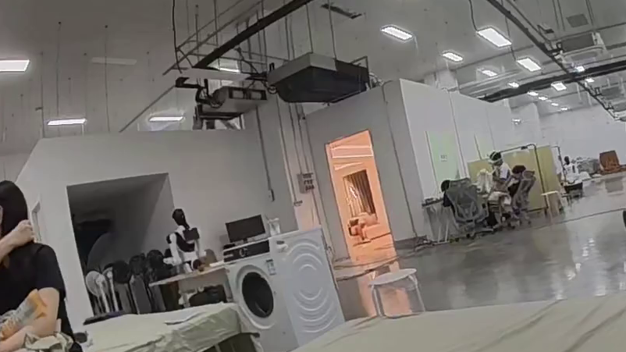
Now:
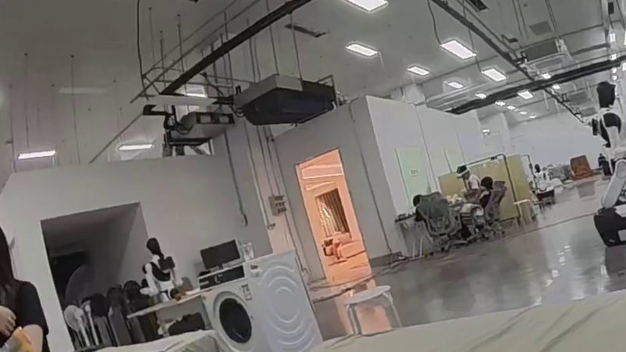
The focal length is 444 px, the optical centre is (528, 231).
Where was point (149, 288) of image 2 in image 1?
[172, 258]
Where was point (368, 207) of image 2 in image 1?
[396, 189]
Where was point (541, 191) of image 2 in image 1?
[569, 184]
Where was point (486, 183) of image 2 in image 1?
[517, 171]
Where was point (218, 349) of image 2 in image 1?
[239, 322]
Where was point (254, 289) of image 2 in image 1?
[279, 264]
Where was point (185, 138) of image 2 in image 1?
[216, 112]
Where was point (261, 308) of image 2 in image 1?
[284, 284]
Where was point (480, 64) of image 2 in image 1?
[515, 53]
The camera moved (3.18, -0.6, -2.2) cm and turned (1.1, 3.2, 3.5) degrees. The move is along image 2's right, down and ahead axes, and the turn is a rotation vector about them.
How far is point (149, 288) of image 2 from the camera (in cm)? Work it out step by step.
Same point in image 1: (172, 258)
Lens distortion: too large to triangulate
Estimated depth ≈ 456.9 cm
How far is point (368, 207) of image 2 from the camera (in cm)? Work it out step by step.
Same point in image 1: (396, 189)
Lens distortion: too large to triangulate
Estimated depth ≈ 796.5 cm
